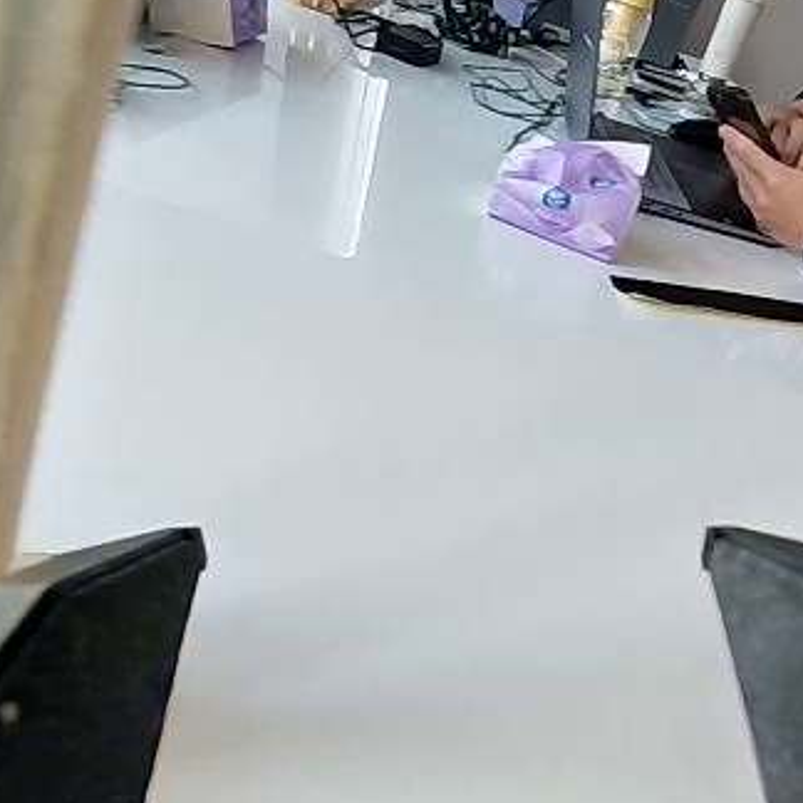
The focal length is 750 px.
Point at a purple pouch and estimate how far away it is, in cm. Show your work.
Position in the image: (573, 197)
Edges: (505, 164), (634, 207)
Size in the image = sqrt((634 - 505)^2 + (207 - 164)^2) = 136 px
Physical size ≈ 10.7 cm
Depth = focal length * physical size / size in the image = 750 * 10.7 / 136 = 59.0 cm
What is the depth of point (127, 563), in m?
0.084
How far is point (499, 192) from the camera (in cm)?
59.7
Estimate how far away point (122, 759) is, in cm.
8.0
